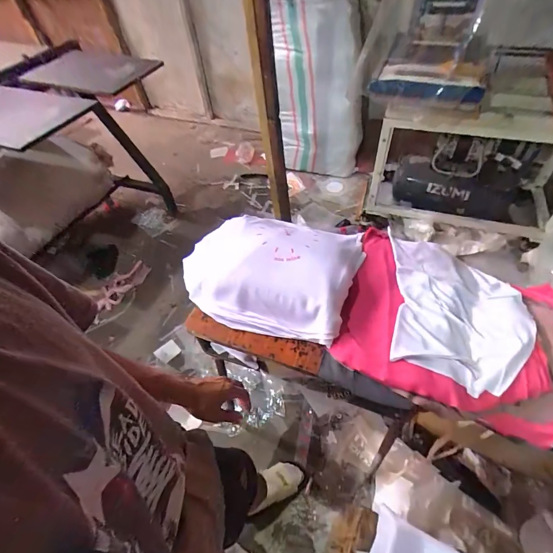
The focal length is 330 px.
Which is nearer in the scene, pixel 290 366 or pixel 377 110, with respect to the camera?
pixel 290 366

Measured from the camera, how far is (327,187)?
2374 mm

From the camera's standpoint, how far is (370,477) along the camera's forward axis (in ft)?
3.978

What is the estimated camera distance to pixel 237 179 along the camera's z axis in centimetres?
254.2

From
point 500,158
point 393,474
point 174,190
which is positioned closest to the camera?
point 393,474

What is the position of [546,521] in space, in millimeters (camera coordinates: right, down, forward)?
(892, 808, 1079)

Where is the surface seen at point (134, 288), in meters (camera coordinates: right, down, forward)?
(-0.841, 0.070, 1.933)

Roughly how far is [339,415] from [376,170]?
1398 mm

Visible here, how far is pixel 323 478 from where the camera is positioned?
4.121 feet

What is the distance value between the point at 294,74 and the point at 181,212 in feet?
3.816

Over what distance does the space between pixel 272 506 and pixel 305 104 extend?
6.821ft

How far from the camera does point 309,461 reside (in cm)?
129.7

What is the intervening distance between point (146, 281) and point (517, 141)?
2.134 metres

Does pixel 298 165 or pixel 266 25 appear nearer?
pixel 266 25

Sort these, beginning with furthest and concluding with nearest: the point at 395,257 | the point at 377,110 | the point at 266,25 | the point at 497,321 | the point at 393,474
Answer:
the point at 377,110, the point at 393,474, the point at 266,25, the point at 395,257, the point at 497,321

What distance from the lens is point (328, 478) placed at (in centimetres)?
125.2

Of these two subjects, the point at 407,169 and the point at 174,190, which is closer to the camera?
the point at 407,169

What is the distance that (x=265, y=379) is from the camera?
1.470m

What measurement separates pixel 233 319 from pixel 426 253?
1.827ft

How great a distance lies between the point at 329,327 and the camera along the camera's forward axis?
738 mm

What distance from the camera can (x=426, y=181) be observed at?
196.8 cm

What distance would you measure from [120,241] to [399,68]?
5.772ft

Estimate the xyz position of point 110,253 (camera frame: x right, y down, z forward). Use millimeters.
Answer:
(-1021, -144, 2013)
